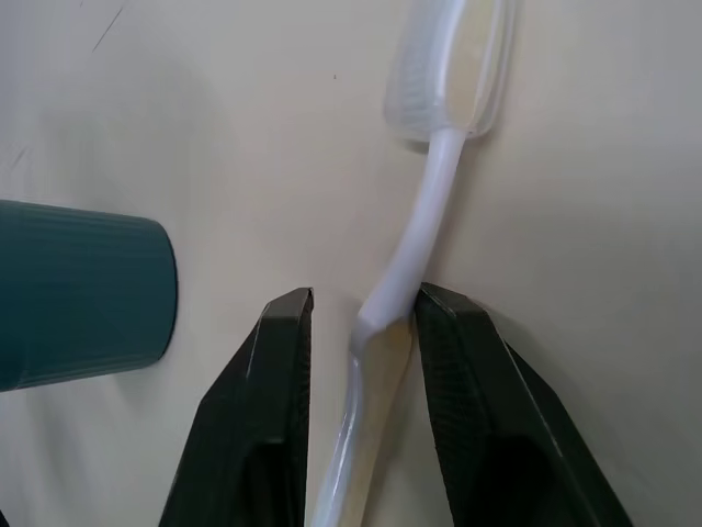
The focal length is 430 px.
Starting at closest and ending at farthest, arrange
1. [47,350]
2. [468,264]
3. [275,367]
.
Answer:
[275,367] < [468,264] < [47,350]

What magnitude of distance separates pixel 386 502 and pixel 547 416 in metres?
0.061

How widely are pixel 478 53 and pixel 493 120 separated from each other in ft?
0.042

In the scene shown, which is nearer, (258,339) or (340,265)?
(258,339)

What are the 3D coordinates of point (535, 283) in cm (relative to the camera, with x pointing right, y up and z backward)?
(3.7, -0.4, -8.4)

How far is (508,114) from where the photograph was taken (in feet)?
0.283

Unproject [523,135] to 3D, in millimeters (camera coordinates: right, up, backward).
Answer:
(36, 26, -87)

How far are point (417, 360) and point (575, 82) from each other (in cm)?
6.3

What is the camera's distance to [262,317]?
0.076 metres

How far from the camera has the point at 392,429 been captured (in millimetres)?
99

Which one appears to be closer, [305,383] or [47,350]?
[305,383]

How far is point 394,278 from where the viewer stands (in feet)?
0.287

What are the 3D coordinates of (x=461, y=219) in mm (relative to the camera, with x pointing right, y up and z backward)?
(25, 9, -93)

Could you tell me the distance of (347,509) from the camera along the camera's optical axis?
0.102 m

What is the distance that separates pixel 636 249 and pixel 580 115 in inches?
1.07

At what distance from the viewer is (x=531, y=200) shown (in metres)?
0.085

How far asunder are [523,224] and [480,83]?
0.029 m

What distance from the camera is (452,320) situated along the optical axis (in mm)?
71

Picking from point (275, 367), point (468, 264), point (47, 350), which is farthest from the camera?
point (47, 350)

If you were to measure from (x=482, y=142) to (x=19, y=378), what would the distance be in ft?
0.542

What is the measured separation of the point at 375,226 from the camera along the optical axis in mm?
107

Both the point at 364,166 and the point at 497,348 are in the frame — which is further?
the point at 364,166

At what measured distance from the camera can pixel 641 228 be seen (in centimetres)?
7.4
